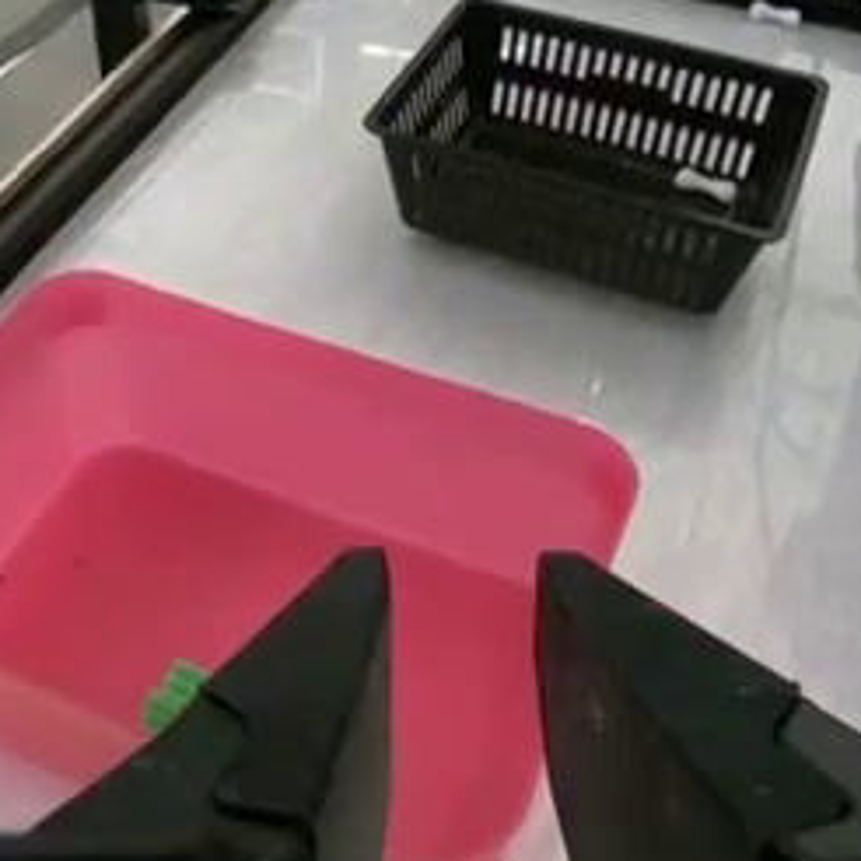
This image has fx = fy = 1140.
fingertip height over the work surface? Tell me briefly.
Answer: The tips are 20.1 cm up.
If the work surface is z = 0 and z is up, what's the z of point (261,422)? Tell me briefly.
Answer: Its height is 3.1 cm.
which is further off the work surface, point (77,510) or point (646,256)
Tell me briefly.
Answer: Point (646,256) is higher.
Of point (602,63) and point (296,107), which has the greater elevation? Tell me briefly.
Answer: Point (602,63) is higher.
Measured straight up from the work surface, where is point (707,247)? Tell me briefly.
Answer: It's 3.8 cm up.
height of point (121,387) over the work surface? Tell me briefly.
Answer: It's 2.7 cm up.
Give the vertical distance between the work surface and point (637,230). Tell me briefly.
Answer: Its height is 3.8 cm.
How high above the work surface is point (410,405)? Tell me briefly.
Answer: It's 5.7 cm up.
